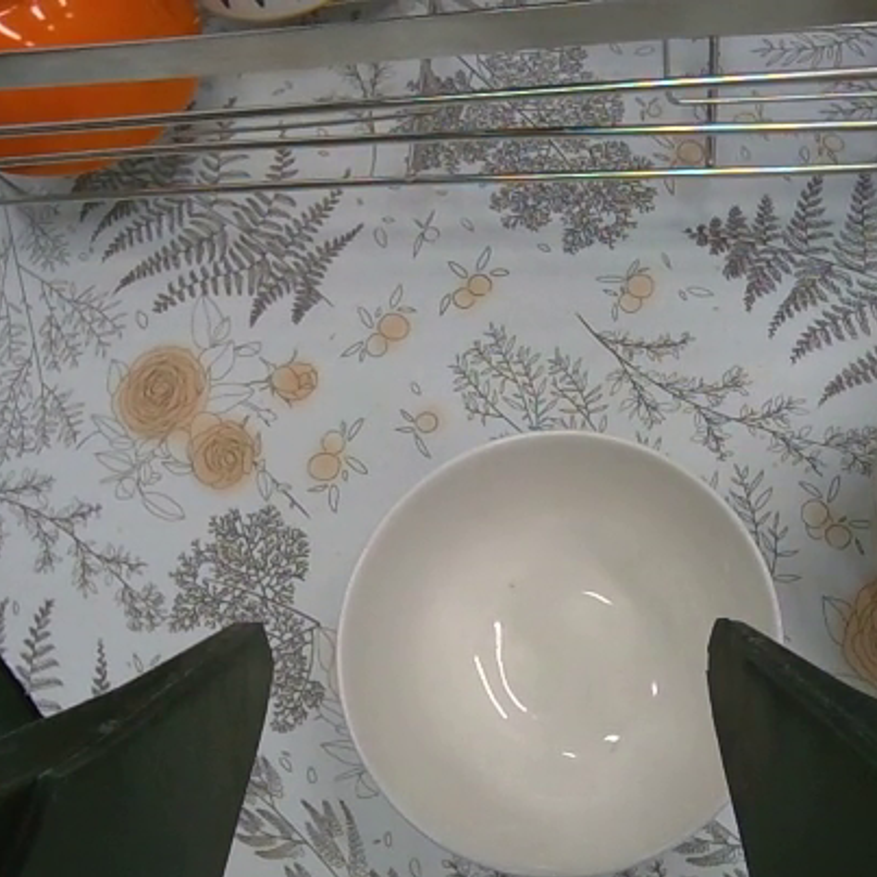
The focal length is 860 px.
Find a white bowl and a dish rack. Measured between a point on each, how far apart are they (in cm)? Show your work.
White bowl: pixel (540, 593), depth ≈ 29.0 cm
Dish rack: pixel (375, 92), depth ≈ 36.1 cm
Difference across the image ≈ 21.8 cm
Depth difference = 36.1 − 29.0 = 7.1 cm
Distance = √(difference across the image² + depth difference²) = √(21.8² + 7.1²) = 22.9 cm
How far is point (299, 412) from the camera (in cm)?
32.8
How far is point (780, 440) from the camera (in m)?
0.292
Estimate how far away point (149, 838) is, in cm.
9.8
